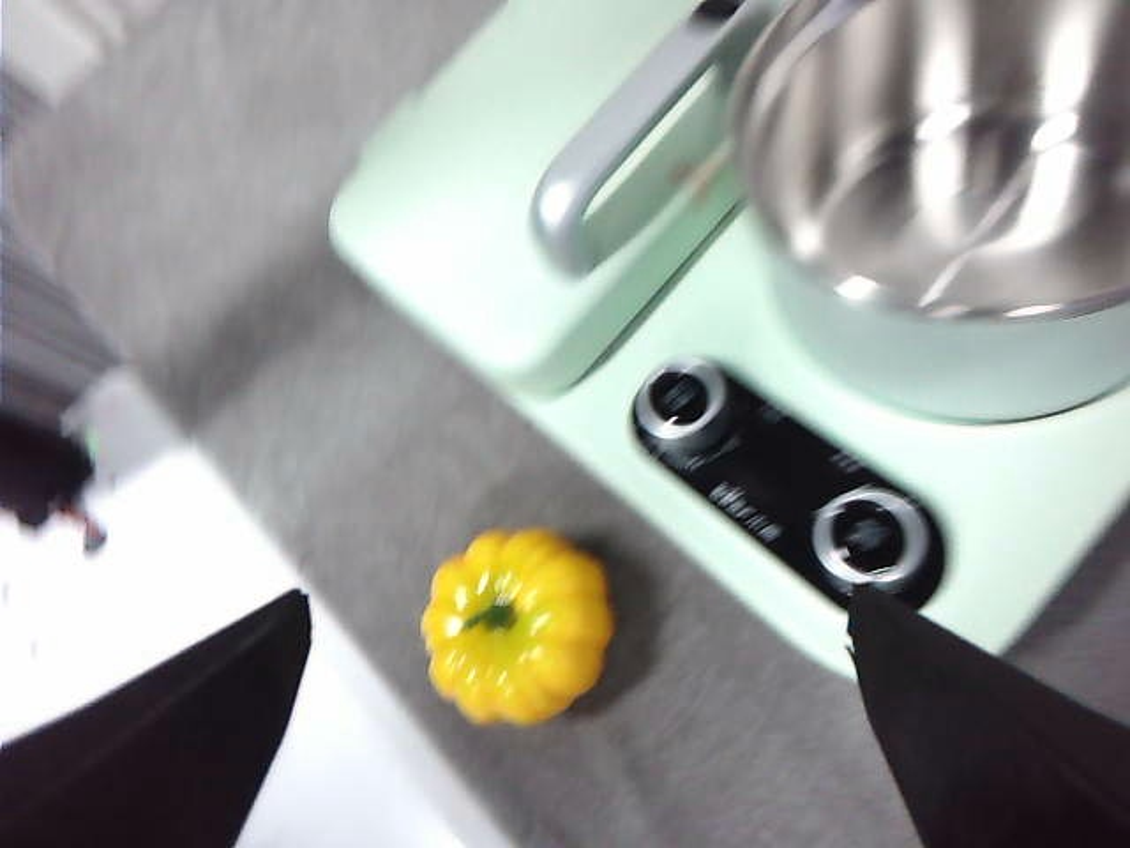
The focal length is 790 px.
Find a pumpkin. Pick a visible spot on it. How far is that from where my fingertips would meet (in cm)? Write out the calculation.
Where the fingertips would meet: at (585, 613), depth ≈ 12.3 cm
Pumpkin: at (516, 626), depth ≈ 31.8 cm
Ahead = object depth - fingertip depth = 31.8 - 12.3 = 19.5 cm
Right of the fingertips ≈ -2.6 cm
Down from the fingertips ≈ 5.2 cm
Distance = sqrt(ahead^2 + right^2 + down^2) = sqrt(19.5^2 + (-2.6)^2 + 5.2^2) = 20.3 cm
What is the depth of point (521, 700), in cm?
31.2
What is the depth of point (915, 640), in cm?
10.0
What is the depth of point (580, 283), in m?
0.325
